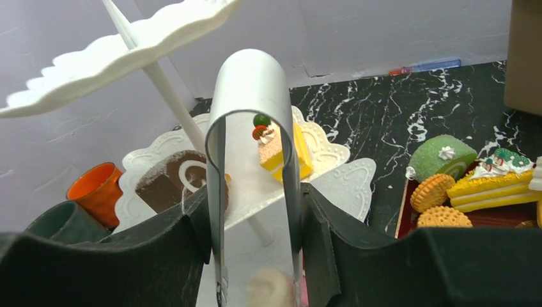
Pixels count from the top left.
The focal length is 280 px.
Prompt: As the wrist camera sees it, which direction, left or right, brings the gripper toward contact with the orange biscuit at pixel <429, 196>? Answer in JSON.
Response: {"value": "right"}

Prompt: To bring the orange biscuit within the gripper's grasp, should the gripper travel toward the camera image's left side? Answer in JSON.
Response: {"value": "no"}

Prompt: To set a cup down as far from the dark red tray at pixel <503, 217> as possible, which side of the image should it go on, left or right? Answer in JSON.
Response: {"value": "left"}

